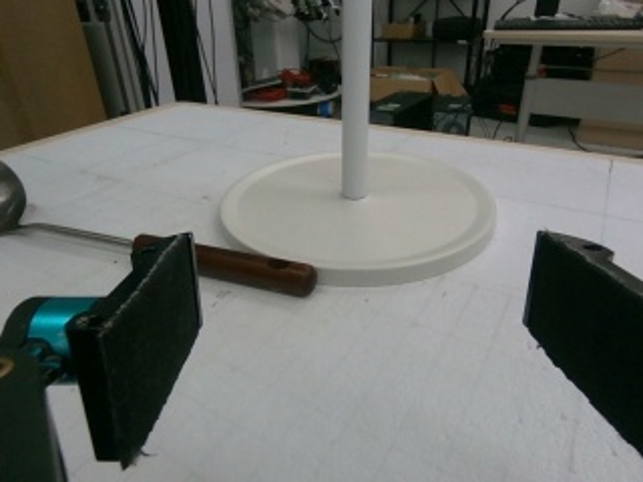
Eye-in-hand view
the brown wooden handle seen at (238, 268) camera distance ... 26cm
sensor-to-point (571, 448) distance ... 16cm
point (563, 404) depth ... 18cm
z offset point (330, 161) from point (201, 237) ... 10cm
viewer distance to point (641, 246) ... 28cm
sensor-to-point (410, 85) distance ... 234cm
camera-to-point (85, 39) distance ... 186cm
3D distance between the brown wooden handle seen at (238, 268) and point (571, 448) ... 18cm
